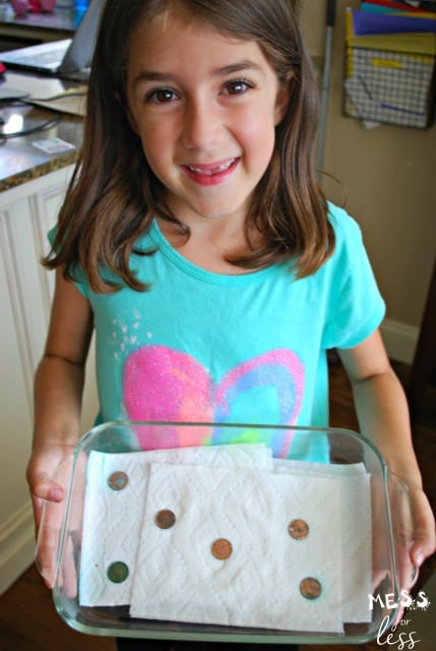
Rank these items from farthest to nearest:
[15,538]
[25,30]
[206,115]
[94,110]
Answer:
[25,30] > [15,538] > [94,110] > [206,115]

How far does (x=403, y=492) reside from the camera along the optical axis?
2.27 feet

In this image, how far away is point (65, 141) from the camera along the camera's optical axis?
125 cm

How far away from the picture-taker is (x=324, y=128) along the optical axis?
1984 mm

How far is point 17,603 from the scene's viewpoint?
142cm

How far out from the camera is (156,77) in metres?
0.63

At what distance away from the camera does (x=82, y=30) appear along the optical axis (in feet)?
5.10

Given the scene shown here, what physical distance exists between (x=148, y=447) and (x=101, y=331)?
0.18m

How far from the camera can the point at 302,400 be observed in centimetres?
84

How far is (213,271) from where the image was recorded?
788 millimetres

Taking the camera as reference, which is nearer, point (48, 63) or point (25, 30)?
point (48, 63)

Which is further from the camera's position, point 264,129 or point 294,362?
point 294,362

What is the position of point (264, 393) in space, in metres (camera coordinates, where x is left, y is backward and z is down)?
(-0.06, -0.80, 0.09)

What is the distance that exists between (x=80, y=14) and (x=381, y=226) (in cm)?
170

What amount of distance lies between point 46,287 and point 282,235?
2.33ft

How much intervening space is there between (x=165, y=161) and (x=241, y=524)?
1.36ft

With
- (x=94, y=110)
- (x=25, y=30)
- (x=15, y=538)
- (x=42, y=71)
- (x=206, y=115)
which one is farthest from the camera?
(x=25, y=30)

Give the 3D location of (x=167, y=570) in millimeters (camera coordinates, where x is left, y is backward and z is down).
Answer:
(54, -645, 259)

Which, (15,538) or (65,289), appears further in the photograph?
(15,538)

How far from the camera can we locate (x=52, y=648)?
1332mm

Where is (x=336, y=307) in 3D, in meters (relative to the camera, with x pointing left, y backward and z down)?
(-0.16, -0.81, -0.02)

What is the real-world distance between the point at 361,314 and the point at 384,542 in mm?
286

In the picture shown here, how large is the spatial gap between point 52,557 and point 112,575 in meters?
0.07
